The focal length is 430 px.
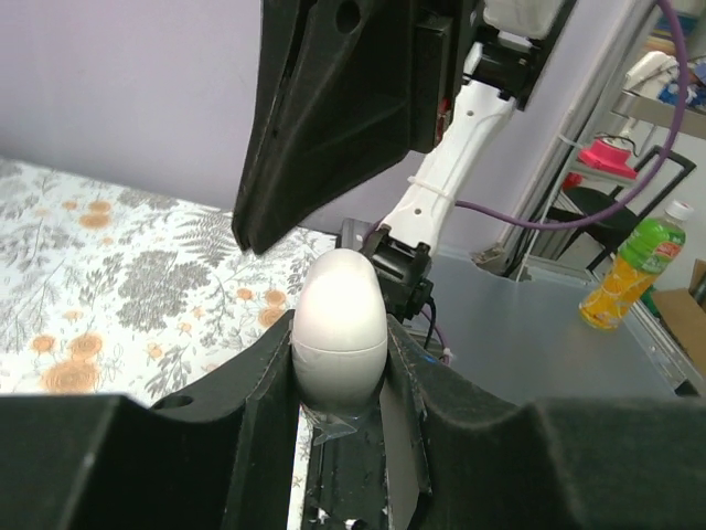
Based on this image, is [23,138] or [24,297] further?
[23,138]

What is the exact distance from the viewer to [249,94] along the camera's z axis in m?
0.650

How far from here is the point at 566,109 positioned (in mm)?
650

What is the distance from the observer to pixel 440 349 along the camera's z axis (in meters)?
0.553

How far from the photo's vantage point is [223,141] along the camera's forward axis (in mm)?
693

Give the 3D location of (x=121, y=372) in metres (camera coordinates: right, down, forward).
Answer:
(-0.219, 0.102, 0.423)

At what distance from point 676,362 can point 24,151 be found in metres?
1.106

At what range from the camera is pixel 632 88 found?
61.2 centimetres

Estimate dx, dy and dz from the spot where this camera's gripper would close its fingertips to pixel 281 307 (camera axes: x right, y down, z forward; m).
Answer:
(-0.079, 0.031, 0.407)

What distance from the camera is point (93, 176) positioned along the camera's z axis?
73.4 centimetres

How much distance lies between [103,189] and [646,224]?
82.6cm

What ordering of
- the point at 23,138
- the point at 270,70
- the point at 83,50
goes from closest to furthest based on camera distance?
the point at 270,70
the point at 83,50
the point at 23,138

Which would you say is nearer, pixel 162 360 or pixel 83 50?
pixel 162 360

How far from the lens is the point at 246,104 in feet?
2.163

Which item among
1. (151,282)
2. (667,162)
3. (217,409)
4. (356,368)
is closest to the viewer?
(217,409)

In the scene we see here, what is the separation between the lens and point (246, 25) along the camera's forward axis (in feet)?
1.969

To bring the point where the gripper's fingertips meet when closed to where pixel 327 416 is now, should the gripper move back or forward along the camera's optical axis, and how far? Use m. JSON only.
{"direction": "back", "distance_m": 0.043}

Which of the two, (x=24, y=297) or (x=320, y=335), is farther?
(x=24, y=297)

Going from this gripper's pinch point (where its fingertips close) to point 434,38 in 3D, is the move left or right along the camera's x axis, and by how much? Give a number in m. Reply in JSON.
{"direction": "right", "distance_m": 0.032}

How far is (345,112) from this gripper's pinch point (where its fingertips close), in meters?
0.074

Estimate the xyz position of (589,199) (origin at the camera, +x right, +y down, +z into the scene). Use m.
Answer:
(0.968, -0.275, 1.693)

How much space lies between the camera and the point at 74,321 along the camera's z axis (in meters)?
0.458

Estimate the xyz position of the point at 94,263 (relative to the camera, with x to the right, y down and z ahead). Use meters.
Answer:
(-0.313, -0.007, 0.538)

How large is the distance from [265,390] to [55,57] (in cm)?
76.5

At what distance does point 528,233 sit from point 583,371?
0.242m

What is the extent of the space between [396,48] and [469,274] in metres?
0.627

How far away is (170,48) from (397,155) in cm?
58.6
